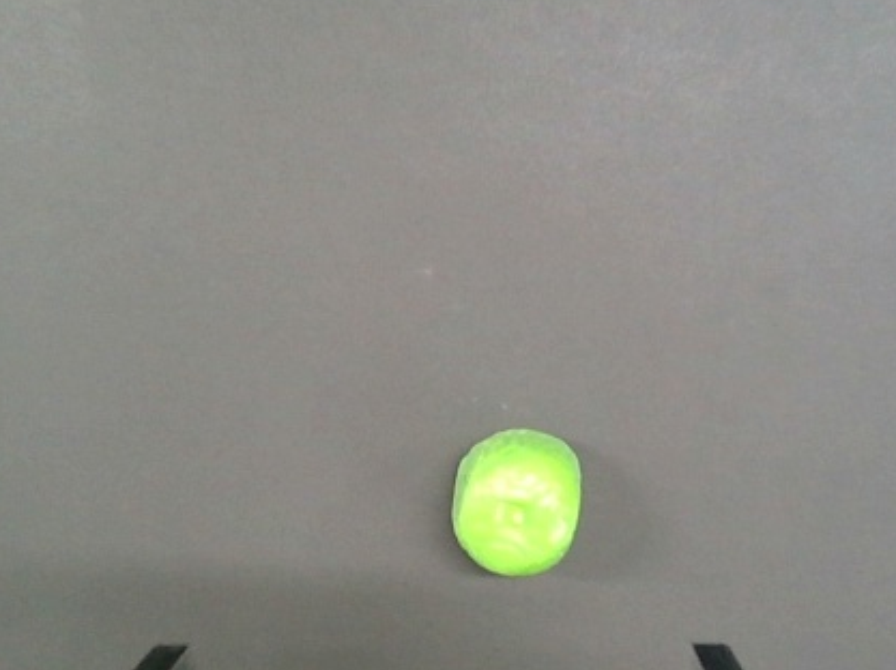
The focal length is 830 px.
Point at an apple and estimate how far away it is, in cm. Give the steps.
Location: (518, 503)
Opposite edges: (516, 430), (516, 576)
Size in pixels = 576 − 430 = 146 px
Actual size ≈ 7.3 cm
Distance = focal length × actual size / size in pixels = 830 × 7.3 / 146 = 41.5 cm
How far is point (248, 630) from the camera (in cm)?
48.9
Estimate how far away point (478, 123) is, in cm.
45.3
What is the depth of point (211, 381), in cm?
47.3
